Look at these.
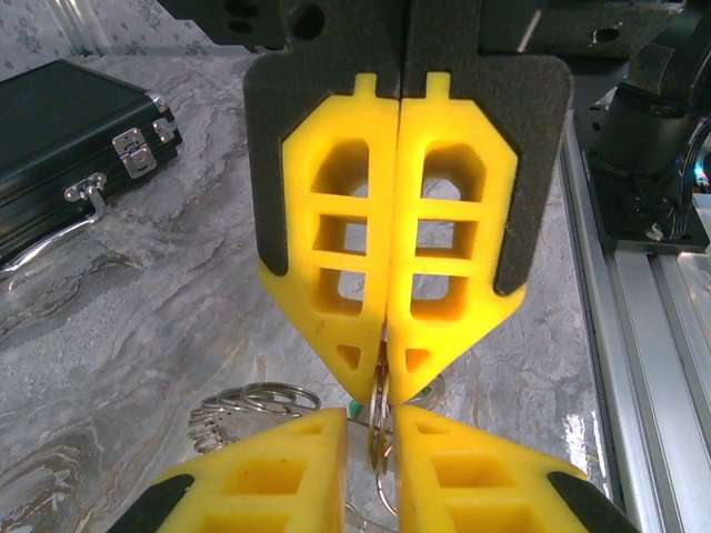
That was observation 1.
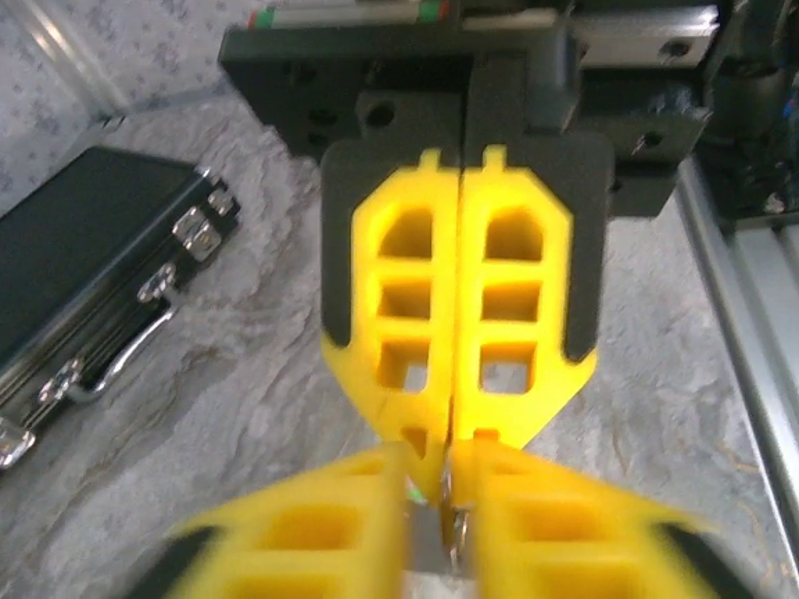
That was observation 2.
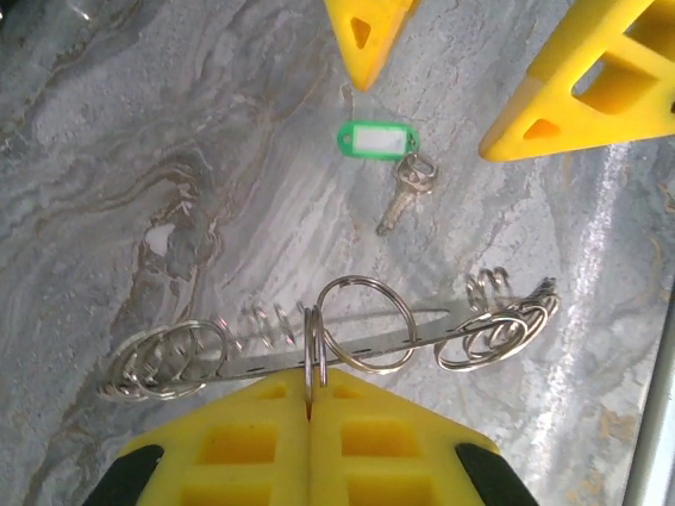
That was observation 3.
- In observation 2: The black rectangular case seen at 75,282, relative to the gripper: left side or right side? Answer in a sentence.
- That's left.
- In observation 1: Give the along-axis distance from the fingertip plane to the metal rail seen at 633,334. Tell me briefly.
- Looks like 15.9 cm.
